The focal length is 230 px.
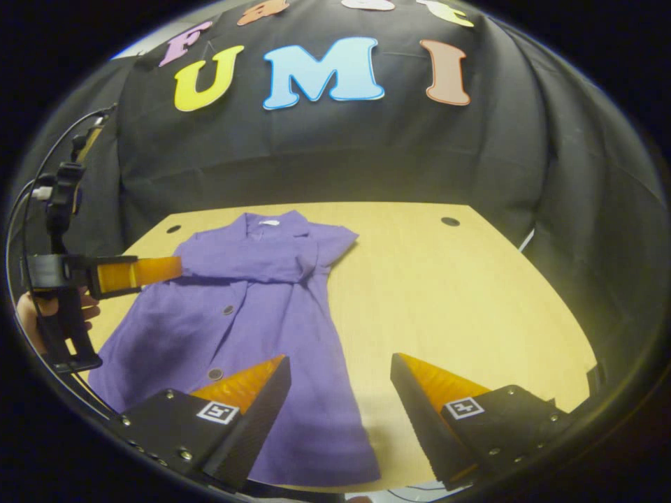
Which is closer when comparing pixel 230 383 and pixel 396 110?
pixel 230 383

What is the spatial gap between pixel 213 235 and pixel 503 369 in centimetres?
65.1

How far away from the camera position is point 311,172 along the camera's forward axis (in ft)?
2.07

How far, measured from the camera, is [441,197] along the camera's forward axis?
2.146 ft

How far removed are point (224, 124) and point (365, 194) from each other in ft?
1.77

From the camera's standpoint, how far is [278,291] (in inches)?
13.46

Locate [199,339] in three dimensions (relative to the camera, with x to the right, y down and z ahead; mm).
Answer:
(-198, 143, 256)

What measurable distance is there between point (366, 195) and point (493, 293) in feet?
1.60

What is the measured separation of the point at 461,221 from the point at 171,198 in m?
1.02

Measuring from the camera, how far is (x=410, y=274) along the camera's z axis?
1.229 feet

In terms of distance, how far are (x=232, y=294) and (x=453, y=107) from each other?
0.78 m

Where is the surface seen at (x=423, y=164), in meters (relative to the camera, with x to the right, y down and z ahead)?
(0.266, -0.302, 0.593)

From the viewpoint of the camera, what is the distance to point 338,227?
1.612ft

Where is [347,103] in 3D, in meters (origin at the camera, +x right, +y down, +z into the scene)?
(0.030, -0.469, 0.491)

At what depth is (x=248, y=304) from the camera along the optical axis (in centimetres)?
31.7

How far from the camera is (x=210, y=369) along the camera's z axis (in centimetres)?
21.2

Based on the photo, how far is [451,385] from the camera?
0.282 ft

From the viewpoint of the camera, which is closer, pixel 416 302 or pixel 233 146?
pixel 416 302

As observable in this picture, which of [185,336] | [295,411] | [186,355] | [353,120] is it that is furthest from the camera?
[353,120]

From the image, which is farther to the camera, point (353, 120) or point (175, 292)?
point (353, 120)

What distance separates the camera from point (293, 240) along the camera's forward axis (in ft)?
1.53

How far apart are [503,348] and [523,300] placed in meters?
0.13

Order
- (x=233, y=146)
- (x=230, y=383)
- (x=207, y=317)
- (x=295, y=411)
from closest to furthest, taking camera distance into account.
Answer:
(x=230, y=383)
(x=295, y=411)
(x=207, y=317)
(x=233, y=146)
